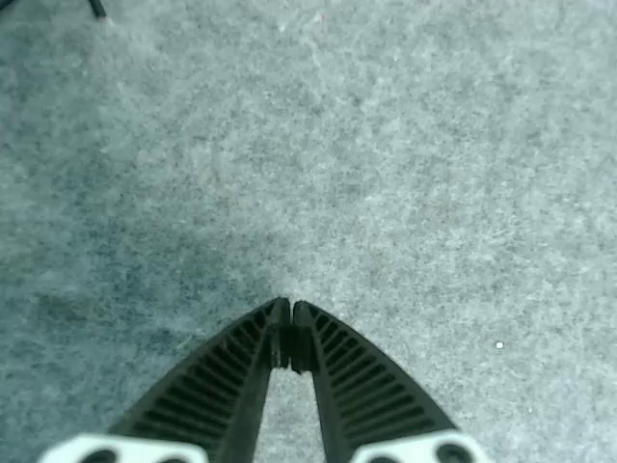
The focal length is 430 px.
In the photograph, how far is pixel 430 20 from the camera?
155 mm

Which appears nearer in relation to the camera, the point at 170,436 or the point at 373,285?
the point at 170,436

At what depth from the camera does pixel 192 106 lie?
141 mm

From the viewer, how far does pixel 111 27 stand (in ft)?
0.462

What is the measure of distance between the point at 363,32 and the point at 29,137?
4.47 inches

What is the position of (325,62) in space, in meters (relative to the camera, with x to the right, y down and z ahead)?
(0.002, -0.058, 0.148)

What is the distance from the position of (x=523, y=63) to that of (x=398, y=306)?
99 millimetres

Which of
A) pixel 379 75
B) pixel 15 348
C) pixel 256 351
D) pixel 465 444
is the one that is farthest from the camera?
pixel 379 75

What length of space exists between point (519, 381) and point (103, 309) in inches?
5.31

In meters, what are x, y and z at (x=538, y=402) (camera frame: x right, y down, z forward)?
(0.073, 0.057, 0.145)

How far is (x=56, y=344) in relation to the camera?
0.423 feet

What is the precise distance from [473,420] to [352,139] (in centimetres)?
10.0

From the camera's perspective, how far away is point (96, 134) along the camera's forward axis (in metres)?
0.136

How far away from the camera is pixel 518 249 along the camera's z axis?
0.150 m

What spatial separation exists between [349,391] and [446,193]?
0.082 meters

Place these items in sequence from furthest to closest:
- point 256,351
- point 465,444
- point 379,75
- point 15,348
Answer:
point 379,75 > point 15,348 > point 256,351 > point 465,444

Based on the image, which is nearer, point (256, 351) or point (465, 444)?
point (465, 444)

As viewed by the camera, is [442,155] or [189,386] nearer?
[189,386]

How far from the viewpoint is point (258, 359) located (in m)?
0.101

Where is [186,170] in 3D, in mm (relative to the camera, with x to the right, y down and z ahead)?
(-42, -20, 138)

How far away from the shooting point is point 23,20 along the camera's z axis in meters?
0.138

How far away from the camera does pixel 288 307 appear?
4.95 inches

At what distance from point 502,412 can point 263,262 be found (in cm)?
9.2
